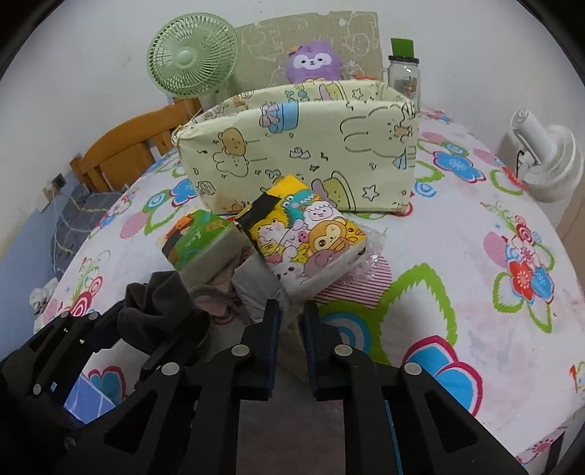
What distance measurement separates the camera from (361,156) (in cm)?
14.6

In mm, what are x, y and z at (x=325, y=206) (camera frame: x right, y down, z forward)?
(20, -25, 128)

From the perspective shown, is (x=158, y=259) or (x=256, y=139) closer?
(x=256, y=139)

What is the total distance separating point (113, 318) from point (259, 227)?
0.104 m

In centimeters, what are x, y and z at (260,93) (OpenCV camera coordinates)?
(-3.9, -20.4, 24.0)

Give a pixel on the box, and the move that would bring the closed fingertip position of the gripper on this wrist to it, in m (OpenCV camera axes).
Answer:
(300, 146), offset (0.006, -0.110, 0.019)

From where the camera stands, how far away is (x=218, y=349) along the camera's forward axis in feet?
0.425

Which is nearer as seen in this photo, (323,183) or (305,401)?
(305,401)

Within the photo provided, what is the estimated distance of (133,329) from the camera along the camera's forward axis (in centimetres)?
9.2

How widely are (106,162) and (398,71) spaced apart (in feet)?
3.862

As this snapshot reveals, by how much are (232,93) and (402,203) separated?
0.633m

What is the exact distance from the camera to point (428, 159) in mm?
240

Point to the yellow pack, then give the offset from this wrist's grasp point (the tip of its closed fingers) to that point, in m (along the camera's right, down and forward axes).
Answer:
[311, 234], offset (0.010, -0.045, -0.008)

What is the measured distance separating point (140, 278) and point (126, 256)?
0.059m

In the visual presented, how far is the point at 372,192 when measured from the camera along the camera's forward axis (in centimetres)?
16.7

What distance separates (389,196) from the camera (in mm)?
166

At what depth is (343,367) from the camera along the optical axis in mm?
70

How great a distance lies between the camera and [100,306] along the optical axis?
0.171 m
